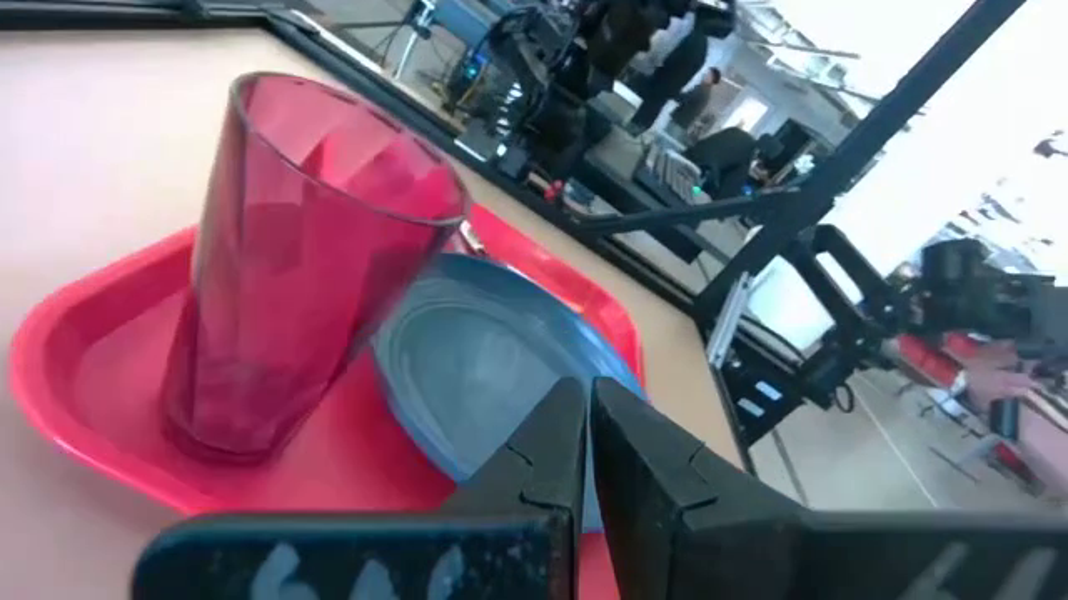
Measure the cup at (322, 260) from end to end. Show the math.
True size ≈ 16.0 cm
Edge pixels: (280, 446), (360, 100)
Size in the image = sqrt((360 - 280)^2 + (446 - 100)^2) = 355 px
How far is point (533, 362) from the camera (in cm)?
45.8
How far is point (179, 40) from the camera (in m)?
0.546
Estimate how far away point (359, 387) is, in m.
0.333
